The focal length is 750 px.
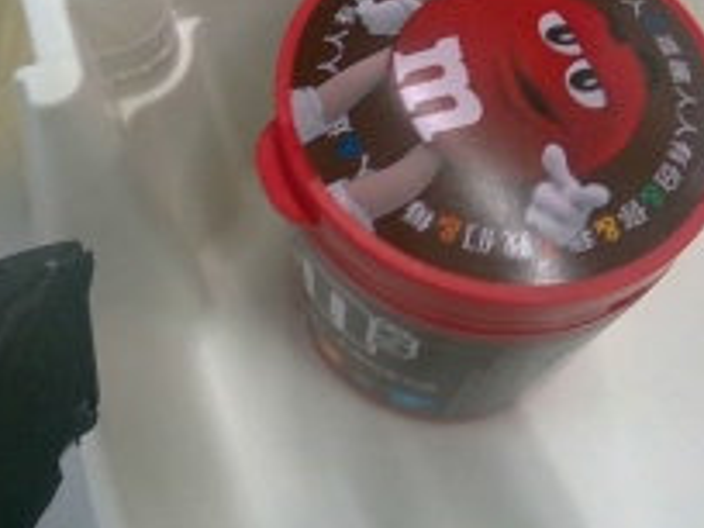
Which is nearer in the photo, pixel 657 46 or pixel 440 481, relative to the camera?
pixel 657 46

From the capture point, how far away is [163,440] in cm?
14.7

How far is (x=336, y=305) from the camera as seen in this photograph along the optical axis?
0.119m

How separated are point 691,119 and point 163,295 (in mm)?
97

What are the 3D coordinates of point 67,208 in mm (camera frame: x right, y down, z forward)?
(-43, -8, 113)

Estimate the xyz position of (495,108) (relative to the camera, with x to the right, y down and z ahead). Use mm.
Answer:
(19, -21, 98)

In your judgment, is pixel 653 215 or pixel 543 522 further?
pixel 543 522

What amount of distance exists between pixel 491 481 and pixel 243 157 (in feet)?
0.283

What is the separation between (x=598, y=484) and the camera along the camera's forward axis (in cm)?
15.5

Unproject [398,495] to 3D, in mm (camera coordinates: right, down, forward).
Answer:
(9, 46, 152)

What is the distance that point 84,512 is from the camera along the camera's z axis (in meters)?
0.149

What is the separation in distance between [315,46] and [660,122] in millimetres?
48

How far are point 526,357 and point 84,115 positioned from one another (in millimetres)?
71

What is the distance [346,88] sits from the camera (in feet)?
0.329

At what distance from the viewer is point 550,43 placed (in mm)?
102

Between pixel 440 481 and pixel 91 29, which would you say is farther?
pixel 440 481

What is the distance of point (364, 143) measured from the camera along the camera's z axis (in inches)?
3.82

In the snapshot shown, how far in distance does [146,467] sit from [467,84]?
0.092 m

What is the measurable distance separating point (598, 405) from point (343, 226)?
3.65 inches

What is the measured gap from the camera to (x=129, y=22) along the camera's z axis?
0.107 meters

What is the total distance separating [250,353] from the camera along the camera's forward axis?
0.530 feet
